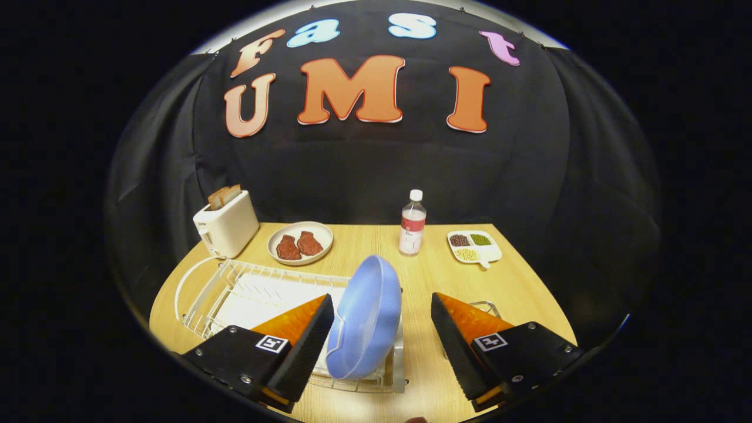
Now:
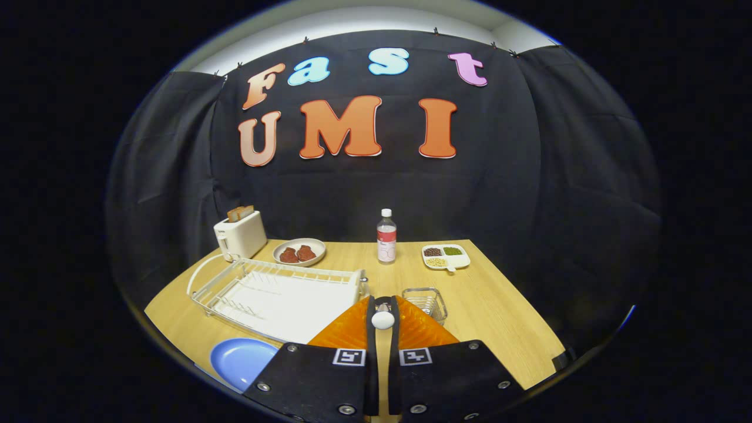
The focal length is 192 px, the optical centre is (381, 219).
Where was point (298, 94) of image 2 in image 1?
[298, 56]
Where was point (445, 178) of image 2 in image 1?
[473, 155]
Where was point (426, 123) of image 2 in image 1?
[456, 92]
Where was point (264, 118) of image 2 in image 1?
[255, 83]
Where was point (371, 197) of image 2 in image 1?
[386, 171]
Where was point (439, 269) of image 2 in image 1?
[471, 264]
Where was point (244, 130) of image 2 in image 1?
[230, 98]
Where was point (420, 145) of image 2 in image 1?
[449, 115]
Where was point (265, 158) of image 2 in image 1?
[255, 126]
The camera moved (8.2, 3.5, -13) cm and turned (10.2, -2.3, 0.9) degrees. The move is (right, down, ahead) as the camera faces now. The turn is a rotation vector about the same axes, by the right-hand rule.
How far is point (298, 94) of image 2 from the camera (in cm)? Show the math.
Match in image 1: (298, 56)
Lens distortion: too large to triangulate
Depth by eye ≈ 62.2 cm
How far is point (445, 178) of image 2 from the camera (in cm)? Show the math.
Match in image 1: (473, 155)
Lens distortion: too large to triangulate
Depth by eye ≈ 73.8 cm
